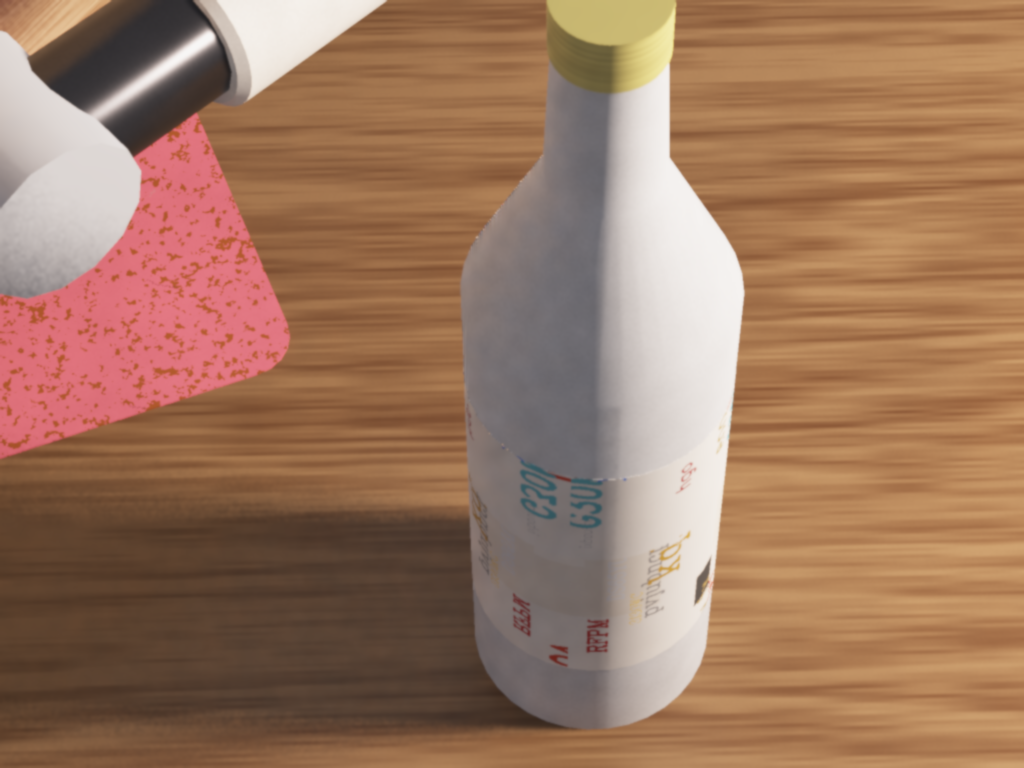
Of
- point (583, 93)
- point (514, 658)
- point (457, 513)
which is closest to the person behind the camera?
point (583, 93)

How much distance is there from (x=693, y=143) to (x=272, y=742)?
283 mm

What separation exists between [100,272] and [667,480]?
0.296 meters

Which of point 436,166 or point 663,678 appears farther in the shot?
point 436,166

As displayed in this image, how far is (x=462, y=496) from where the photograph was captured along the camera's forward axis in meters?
0.892

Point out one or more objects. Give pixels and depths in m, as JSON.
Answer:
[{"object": "bottle", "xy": [598, 389], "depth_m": 0.686}]

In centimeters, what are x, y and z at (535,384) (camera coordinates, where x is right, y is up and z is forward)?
(0.6, 0.0, 69.0)

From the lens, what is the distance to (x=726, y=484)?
2.932ft

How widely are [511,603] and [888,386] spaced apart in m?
0.189

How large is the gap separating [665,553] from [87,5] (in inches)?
13.64

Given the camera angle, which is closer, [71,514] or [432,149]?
[71,514]

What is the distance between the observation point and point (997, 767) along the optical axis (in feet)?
2.737

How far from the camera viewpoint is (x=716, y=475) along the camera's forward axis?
755 mm

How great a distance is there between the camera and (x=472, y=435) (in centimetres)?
74.6

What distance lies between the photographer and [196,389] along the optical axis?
916mm

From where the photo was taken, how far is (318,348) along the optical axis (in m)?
0.927

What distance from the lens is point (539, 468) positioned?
28.40 inches

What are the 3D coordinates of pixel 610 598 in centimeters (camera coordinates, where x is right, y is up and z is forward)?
(2.9, -6.3, 77.3)
